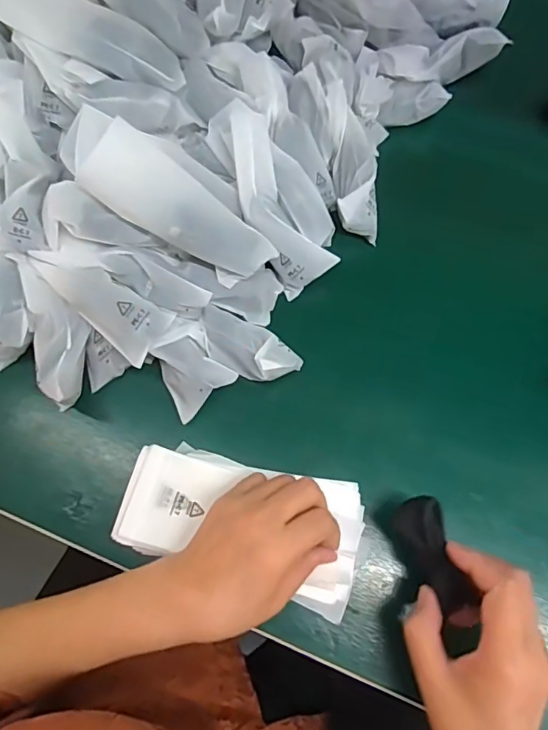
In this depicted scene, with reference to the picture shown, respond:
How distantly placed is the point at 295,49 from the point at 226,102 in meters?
0.095

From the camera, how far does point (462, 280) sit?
0.452 meters

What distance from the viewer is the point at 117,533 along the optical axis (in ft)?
1.209

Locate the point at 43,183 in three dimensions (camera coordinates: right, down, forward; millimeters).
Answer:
(-185, -146, 400)

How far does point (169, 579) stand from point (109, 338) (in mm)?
186

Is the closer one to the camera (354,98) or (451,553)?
(451,553)

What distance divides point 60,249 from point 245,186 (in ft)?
0.530

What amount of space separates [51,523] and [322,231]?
0.326m

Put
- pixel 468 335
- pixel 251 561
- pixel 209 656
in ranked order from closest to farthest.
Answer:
1. pixel 251 561
2. pixel 209 656
3. pixel 468 335

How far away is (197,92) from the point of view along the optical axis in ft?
1.354

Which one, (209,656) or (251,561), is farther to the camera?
(209,656)

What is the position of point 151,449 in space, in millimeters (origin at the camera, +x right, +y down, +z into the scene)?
(-95, 66, 389)

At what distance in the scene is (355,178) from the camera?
0.445m

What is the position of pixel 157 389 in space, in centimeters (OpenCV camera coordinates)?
(-9.7, 2.0, 41.8)

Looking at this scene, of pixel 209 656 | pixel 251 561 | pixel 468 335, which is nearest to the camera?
pixel 251 561

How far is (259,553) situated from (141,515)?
0.358ft

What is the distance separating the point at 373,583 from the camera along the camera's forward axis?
377mm

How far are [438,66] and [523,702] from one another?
514 millimetres

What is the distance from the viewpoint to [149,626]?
0.309 meters

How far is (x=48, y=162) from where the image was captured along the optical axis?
409mm

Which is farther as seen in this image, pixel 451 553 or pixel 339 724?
pixel 339 724

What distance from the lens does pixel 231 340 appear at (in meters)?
0.406

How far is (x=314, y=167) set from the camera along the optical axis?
0.444 m
